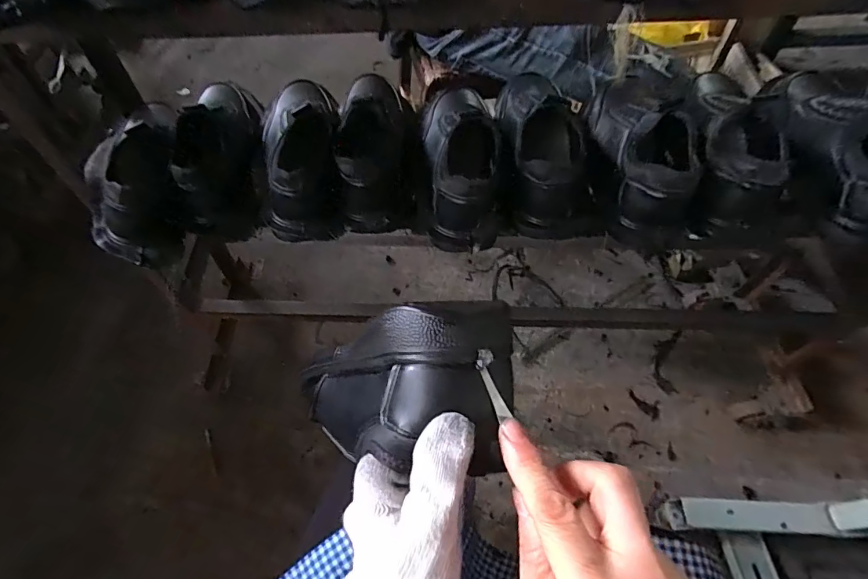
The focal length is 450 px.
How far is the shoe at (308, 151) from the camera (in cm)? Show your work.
Edge pixels: (298, 79), (304, 240)
Physical size across the view ≈ 20.8 cm
Size in pixels = √((304 - 298)² + (240 - 79)²) = 161 px
Depth = focal length · physical size / size in pixels = 450 · 20.8 / 161 = 58.1 cm
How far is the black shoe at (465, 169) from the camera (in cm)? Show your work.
Edge pixels: (457, 87), (470, 249)
Physical size across the view ≈ 20.1 cm
Size in pixels = √((470 - 457)² + (249 - 87)²) = 163 px
Depth = focal length · physical size / size in pixels = 450 · 20.1 / 163 = 55.5 cm
